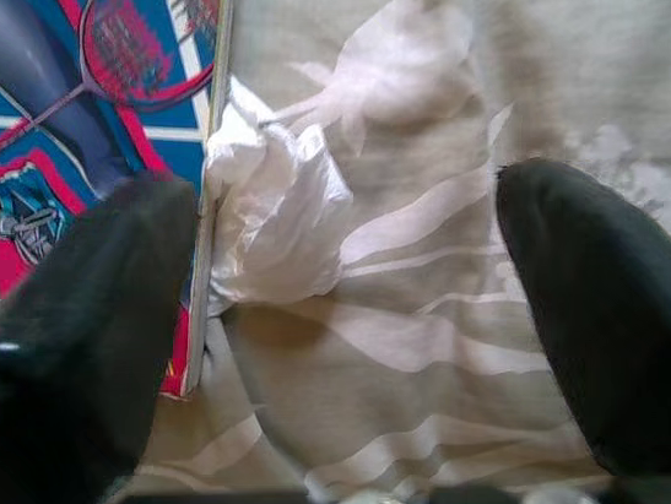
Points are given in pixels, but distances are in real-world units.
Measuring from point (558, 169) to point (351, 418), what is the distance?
9.9 centimetres

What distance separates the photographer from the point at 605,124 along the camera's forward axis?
0.14 metres

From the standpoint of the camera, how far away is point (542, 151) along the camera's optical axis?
0.14m

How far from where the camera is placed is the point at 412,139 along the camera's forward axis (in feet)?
0.46

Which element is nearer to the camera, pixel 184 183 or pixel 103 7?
pixel 184 183

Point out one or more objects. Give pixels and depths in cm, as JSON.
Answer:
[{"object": "bed sheet", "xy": [448, 113], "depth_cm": 13.9}]

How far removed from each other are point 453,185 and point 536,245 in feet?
0.20

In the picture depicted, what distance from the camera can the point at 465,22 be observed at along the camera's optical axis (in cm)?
13.8

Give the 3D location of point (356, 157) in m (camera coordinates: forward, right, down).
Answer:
(0.140, 0.006, -0.027)

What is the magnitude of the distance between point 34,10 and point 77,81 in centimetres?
2.1

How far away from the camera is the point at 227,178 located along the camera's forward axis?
0.442 feet

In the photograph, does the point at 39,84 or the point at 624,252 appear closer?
the point at 624,252

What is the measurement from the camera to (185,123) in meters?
0.13

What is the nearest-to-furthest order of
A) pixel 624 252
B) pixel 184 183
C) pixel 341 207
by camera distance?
pixel 624 252
pixel 184 183
pixel 341 207

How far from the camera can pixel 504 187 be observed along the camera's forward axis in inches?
3.71

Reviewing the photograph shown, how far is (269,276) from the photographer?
0.452ft

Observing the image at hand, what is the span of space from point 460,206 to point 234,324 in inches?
2.89

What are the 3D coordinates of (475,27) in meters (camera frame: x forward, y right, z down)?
(0.138, 0.039, -0.064)
